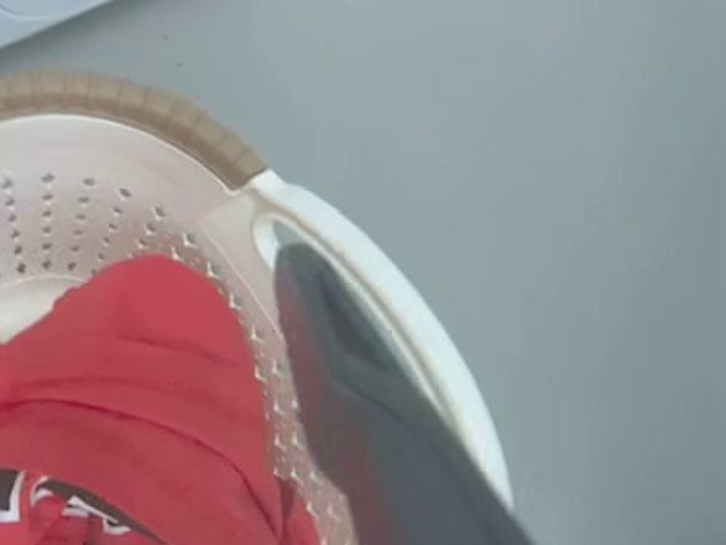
<question>Estimate the distance between the camera and the red clothes at pixel (x=127, y=379). (Unit: m) Format: JSON</question>
<answer>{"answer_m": 0.211}</answer>
<question>Under 0.9 m from the camera, the spot at (x=423, y=208)? Format: JSON</question>
<answer>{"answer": true}</answer>
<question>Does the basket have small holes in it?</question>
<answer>Yes, it does.</answer>
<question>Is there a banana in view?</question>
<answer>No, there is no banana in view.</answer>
<question>Can you tell how far the spot at (x=517, y=41) is from the camera in m? Format: JSON</question>
<answer>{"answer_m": 0.436}</answer>
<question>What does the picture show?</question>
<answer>A white perforated basket with a tan section on its rim holds red fabric, with a dark gripper finger in front of it on a grey surface.</answer>
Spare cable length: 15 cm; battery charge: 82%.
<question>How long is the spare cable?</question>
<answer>15 cm</answer>
